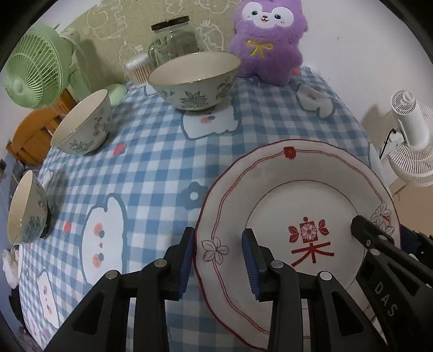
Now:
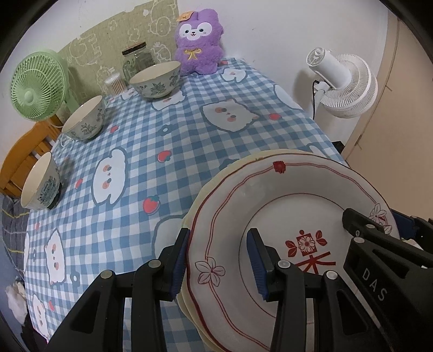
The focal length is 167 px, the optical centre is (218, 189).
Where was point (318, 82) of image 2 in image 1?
[395, 131]
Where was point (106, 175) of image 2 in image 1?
[97, 243]
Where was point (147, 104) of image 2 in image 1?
[174, 116]
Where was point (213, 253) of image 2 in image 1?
moved
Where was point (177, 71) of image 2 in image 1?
[232, 77]
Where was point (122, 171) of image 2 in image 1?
[118, 254]
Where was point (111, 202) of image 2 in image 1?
hidden
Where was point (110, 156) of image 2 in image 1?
[105, 209]
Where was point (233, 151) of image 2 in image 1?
hidden
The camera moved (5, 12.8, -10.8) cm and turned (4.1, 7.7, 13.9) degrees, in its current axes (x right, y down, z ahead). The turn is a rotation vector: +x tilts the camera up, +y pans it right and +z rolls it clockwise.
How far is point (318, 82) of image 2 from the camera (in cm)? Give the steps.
Same point in image 1: (395, 131)
Lens distortion: too large to triangulate
Depth ≈ 41.5 cm
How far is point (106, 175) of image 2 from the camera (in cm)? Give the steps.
Same point in image 1: (97, 243)
Lens distortion: too large to triangulate
Depth ≈ 23.0 cm
